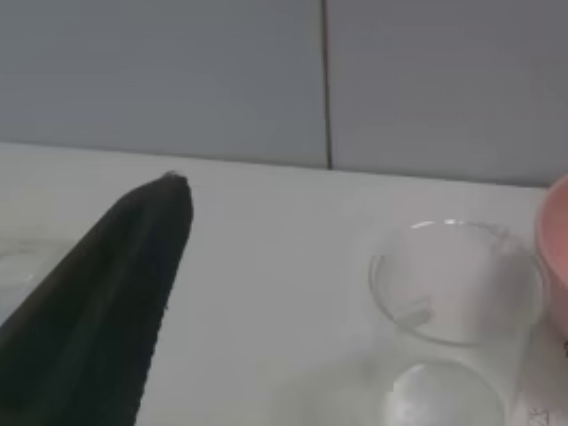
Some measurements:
The range from the camera to the container located at (x=447, y=348) is 30.7 centimetres.
Out of the spot at pixel (x=181, y=354) and the spot at pixel (x=77, y=365), the one further from the camera is the spot at pixel (x=181, y=354).
The distance between the camera and the spot at pixel (x=554, y=295) comes out to 34.9 centimetres.
Taking depth into account, the spot at pixel (x=181, y=354) and the container located at (x=447, y=348) are 16.8 centimetres apart.
The range from the camera to the spot at pixel (x=356, y=194) is 50.9 centimetres.
In this image, the depth of the spot at pixel (x=39, y=424) is roughly 7.7 centimetres.
